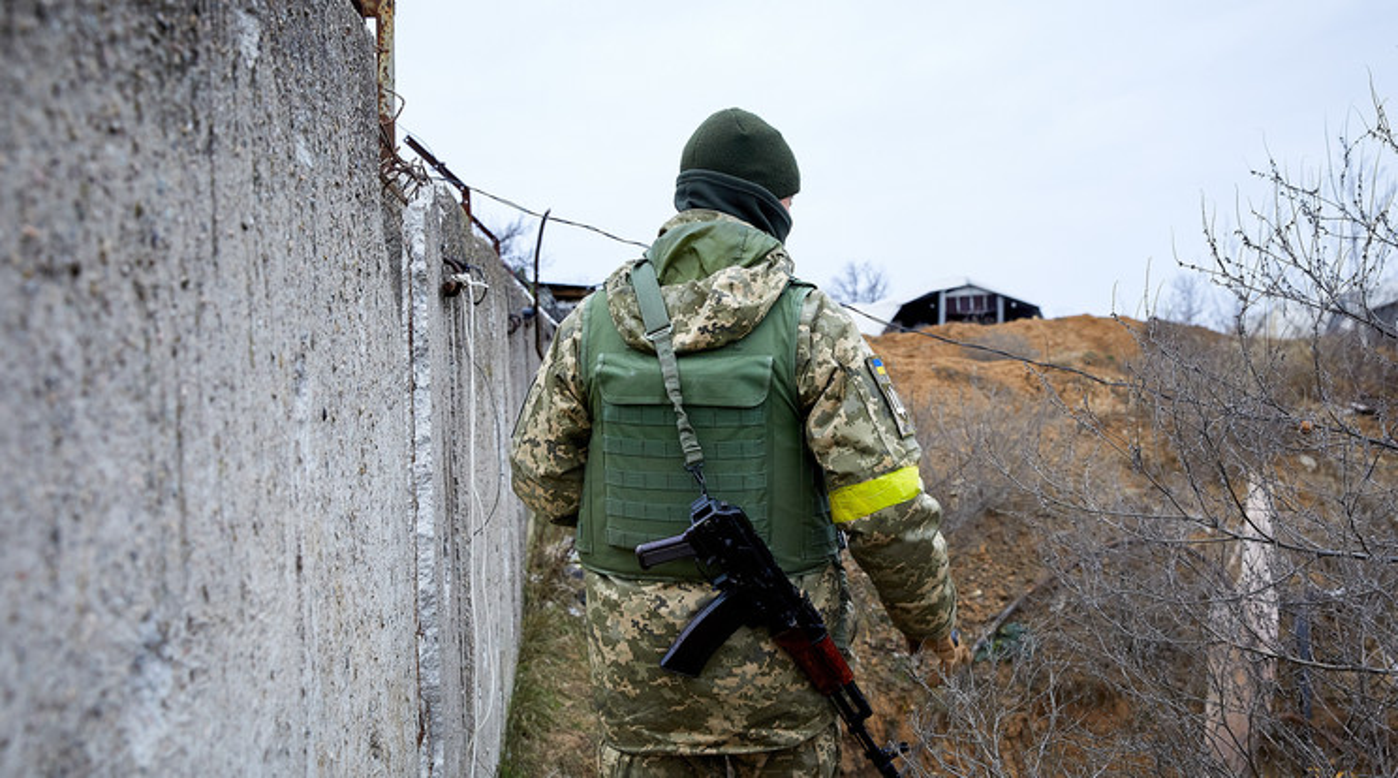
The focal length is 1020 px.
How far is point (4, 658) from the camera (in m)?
0.649
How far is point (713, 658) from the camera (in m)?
1.595
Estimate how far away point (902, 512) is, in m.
1.551
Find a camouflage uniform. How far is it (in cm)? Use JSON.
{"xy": [855, 491], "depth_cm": 155.2}
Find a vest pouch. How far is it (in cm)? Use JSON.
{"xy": [656, 444], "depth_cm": 160.7}
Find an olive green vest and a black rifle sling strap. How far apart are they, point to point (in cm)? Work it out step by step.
Olive green vest: pixel (728, 440), depth ≈ 157.6 cm
Black rifle sling strap: pixel (667, 361), depth ≈ 156.4 cm
Offset across the image ≈ 15.2 cm
Depth offset = 157.6 − 156.4 = 1.2 cm
Straight-line distance = √(offset across the image² + depth offset²) = √(15.2² + 1.2²) = 15.2 cm
